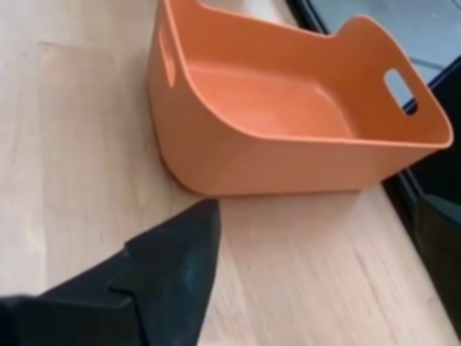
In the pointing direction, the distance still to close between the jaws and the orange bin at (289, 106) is 233 mm.
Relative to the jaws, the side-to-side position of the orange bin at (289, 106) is 2 mm to the left.
